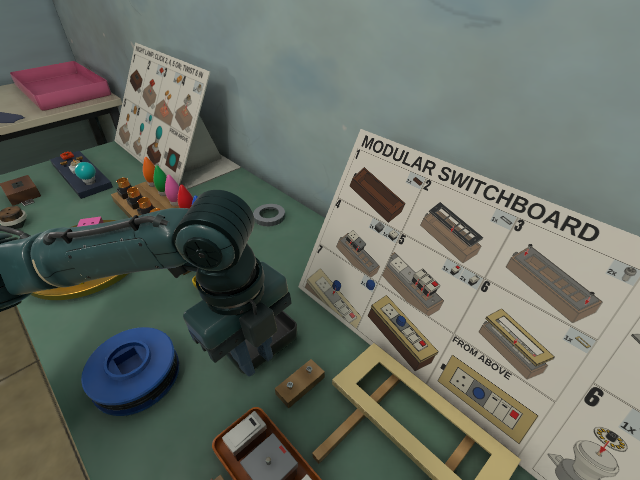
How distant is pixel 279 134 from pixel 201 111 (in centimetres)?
37.9

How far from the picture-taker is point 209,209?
0.339m

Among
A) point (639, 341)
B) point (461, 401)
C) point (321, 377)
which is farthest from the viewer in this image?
point (321, 377)

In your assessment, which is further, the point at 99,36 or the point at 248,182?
the point at 99,36

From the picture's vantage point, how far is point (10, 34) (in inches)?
67.02

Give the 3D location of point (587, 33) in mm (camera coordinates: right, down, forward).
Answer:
(279, -215, 401)

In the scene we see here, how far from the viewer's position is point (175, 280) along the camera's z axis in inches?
28.88

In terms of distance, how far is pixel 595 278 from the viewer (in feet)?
1.393

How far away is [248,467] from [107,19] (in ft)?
5.071

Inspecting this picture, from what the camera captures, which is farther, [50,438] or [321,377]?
[50,438]

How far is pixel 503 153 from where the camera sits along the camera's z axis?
52.3cm

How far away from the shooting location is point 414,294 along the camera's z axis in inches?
22.11

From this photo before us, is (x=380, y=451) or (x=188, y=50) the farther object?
(x=188, y=50)

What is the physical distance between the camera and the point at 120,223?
363 mm

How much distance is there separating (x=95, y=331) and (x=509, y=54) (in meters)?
0.734

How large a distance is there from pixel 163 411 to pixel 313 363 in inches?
8.59

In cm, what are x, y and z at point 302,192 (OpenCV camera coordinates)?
(-4.2, -11.5, 93.0)

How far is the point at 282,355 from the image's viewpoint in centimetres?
60.2

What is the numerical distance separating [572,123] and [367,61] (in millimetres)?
317

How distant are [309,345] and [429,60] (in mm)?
462

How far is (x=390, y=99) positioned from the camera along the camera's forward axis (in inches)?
24.42

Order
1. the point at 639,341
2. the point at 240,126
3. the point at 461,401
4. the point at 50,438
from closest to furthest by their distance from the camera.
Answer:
1. the point at 639,341
2. the point at 461,401
3. the point at 240,126
4. the point at 50,438

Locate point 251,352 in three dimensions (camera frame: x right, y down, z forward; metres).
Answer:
(-0.107, 0.176, 0.602)
